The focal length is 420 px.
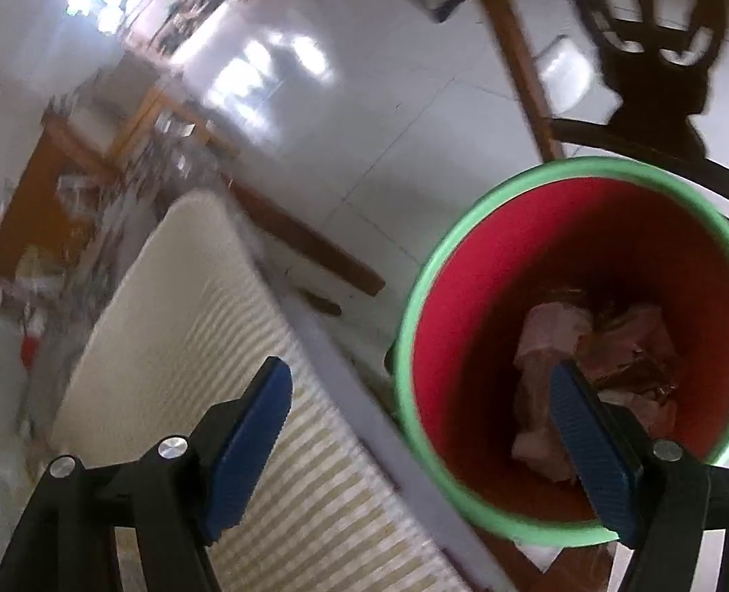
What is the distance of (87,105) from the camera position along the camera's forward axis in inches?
100.47

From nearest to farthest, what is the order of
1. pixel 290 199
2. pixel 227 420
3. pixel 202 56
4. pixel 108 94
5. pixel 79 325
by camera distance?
pixel 227 420, pixel 79 325, pixel 290 199, pixel 108 94, pixel 202 56

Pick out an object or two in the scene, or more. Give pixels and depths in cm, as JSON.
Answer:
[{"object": "wooden chair", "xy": [657, 73], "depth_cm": 29.5}]

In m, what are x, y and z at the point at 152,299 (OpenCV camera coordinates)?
(-0.213, 0.007, 0.382)

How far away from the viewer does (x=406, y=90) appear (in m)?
1.457

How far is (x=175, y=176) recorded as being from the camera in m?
0.473

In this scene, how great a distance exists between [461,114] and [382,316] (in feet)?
2.309

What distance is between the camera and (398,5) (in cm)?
177.6

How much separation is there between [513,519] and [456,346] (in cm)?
16.6

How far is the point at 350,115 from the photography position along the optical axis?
5.280 feet

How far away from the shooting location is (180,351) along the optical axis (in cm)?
31.6

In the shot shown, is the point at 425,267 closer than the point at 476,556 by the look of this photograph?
No

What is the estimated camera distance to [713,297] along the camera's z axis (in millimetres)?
213

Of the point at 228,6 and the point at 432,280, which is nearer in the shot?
the point at 432,280

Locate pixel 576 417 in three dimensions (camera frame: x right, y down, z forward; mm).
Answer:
(48, 30, 86)

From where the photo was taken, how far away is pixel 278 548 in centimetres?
19.9

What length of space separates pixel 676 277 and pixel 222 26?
4.770 m

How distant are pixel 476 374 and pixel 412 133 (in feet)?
3.858
